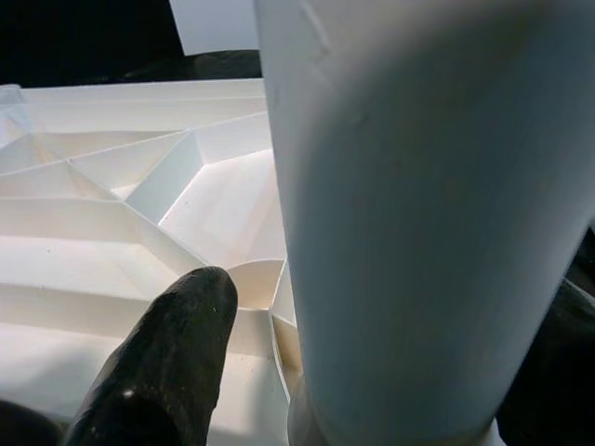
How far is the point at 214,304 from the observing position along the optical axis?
3.20 inches

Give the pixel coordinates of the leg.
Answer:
(418,213)

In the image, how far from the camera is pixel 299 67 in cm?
6.6

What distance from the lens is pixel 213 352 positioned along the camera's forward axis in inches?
2.92

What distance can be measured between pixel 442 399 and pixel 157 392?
0.046 meters

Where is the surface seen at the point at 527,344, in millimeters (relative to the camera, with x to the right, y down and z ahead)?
(39, 22, 64)

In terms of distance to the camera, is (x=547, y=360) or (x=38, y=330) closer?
(x=547, y=360)

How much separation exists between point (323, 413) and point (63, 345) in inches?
5.13

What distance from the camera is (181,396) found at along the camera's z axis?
0.205 ft

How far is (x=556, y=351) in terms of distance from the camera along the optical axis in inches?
2.37

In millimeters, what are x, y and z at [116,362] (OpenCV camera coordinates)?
(-31, 24, 63)

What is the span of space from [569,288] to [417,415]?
0.113ft

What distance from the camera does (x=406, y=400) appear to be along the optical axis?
0.061m

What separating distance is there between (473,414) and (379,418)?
16 mm

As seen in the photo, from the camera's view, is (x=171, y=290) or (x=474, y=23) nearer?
(x=474, y=23)

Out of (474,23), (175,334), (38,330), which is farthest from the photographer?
(38,330)

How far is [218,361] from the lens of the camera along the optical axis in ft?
0.249

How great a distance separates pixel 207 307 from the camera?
0.079 metres
